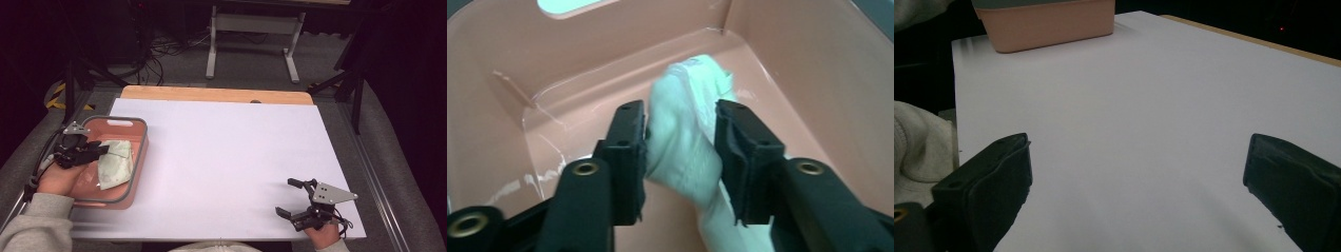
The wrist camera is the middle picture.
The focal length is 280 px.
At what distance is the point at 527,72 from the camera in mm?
182

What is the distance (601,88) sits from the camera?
0.205m

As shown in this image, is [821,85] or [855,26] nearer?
[855,26]

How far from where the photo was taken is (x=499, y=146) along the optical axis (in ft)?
0.506

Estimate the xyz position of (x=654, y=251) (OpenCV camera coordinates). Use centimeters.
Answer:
(-1.0, 7.5, 16.7)

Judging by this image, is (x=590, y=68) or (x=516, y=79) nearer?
(x=516, y=79)

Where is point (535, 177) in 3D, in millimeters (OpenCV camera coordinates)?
(-88, 33, 179)

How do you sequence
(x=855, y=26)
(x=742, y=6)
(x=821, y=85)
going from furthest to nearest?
(x=742, y=6) → (x=821, y=85) → (x=855, y=26)

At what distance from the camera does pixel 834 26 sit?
0.148 metres

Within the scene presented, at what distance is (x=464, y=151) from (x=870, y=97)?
0.194 meters

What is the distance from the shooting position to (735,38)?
0.221m

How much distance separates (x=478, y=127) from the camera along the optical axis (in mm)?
141

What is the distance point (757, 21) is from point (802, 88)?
55 mm

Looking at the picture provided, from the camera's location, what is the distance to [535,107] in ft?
0.646

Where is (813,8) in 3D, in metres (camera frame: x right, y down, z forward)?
(0.076, -0.063, 0.155)

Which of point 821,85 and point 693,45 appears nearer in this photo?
point 821,85

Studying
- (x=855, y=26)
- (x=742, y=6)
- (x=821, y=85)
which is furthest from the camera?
(x=742, y=6)

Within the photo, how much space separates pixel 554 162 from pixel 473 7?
9.7cm

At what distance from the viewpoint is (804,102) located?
0.188m

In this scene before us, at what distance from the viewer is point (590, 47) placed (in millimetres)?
191

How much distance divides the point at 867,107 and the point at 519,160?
0.197m

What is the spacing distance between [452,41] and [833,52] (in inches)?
7.55

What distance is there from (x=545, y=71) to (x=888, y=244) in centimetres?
19.4
